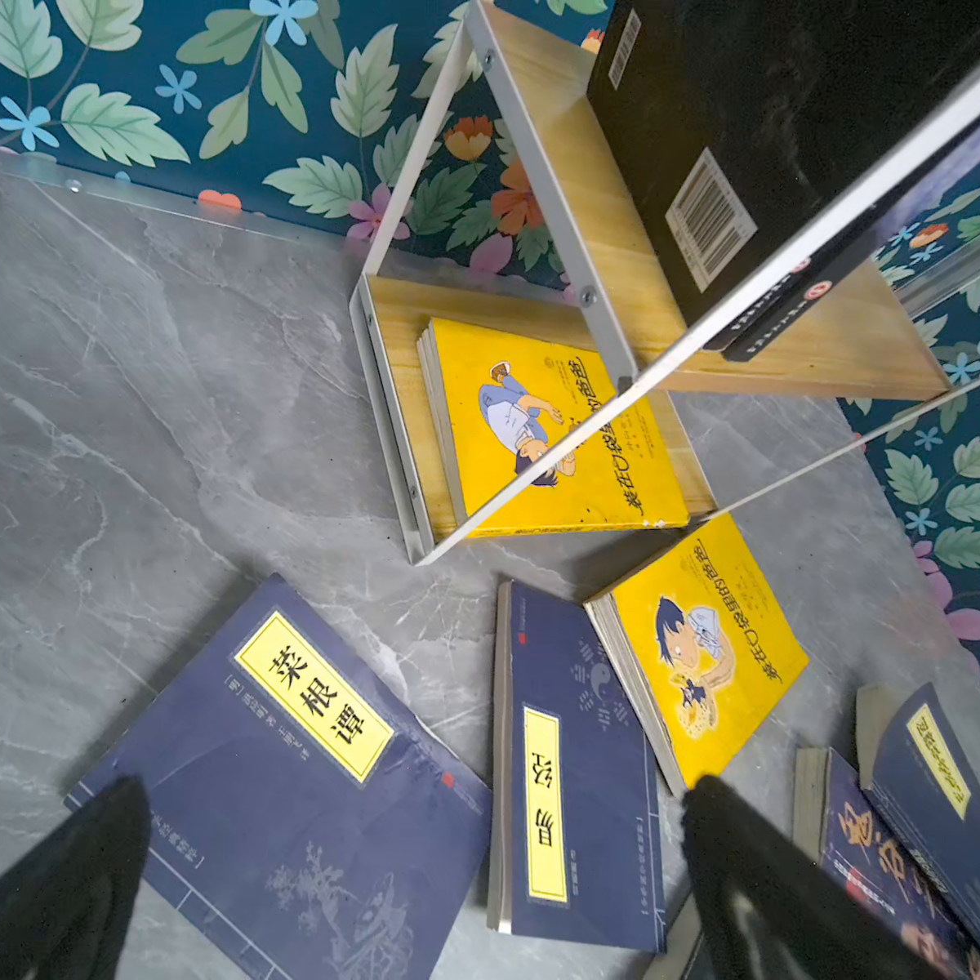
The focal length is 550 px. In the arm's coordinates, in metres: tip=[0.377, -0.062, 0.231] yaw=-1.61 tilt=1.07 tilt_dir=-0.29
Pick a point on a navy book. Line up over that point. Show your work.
Navy book: pixel (318, 811)
Where the gripper would land: (230, 841)
Error right in the image ≈ 0.040 m
Error up in the image ≈ 0.013 m
Image right, in the arm's axes = (cos(yaw), sin(yaw)) = (cos(-1.61), sin(-1.61)) = (-0.039, -0.999)
Image up, in the arm's axes = (-sin(yaw), cos(yaw)) = (0.999, -0.039)
Move = error right × image right + error up × image up = 0.040 × (-0.039, -0.999) + 0.013 × (0.999, -0.039) = (0.011, -0.040) m
New position = tip + move = (0.377, -0.062) + (0.011, -0.040) = (0.388, -0.102) m
Length of the move = √(0.011² + (-0.040)²) = 0.041 m
Already lined up (within 0.02 m)? 0.041 ≥ 0.02, so no
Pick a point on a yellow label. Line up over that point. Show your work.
Yellow label: pixel (285, 665)
Where the gripper would land: (230, 841)
Error right in the image ≈ 0.013 m
Error up in the image ≈ 0.075 m
Image right, in the arm's axes = (cos(yaw), sin(yaw)) = (cos(-1.61), sin(-1.61)) = (-0.039, -0.999)
Image up, in the arm's axes = (-sin(yaw), cos(yaw)) = (0.999, -0.039)
Move = error right × image right + error up × image up = 0.013 × (-0.039, -0.999) + 0.075 × (0.999, -0.039) = (0.074, -0.016) m
New position = tip + move = (0.377, -0.062) + (0.074, -0.016) = (0.451, -0.078) m
Length of the move = √(0.074² + (-0.016)²) = 0.076 m
Already lined up (within 0.02 m)? 0.076 ≥ 0.02, so no
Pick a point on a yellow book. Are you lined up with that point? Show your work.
Yellow book: pixel (705, 651)
Where the gripper would land: (230, 841)
Error right in the image ≈ 0.336 m
Error up in the image ≈ 0.118 m
Image right, in the arm's axes = (cos(yaw), sin(yaw)) = (cos(-1.61), sin(-1.61)) = (-0.039, -0.999)
Image up, in the arm's axes = (-sin(yaw), cos(yaw)) = (0.999, -0.039)
Move = error right × image right + error up × image up = 0.336 × (-0.039, -0.999) + 0.118 × (0.999, -0.039) = (0.105, -0.340) m
New position = tip + move = (0.377, -0.062) + (0.105, -0.340) = (0.482, -0.402) m
Length of the move = √(0.105² + (-0.340)²) = 0.356 m
Lined up (within 0.02 m)? 0.356 ≥ 0.02, so no
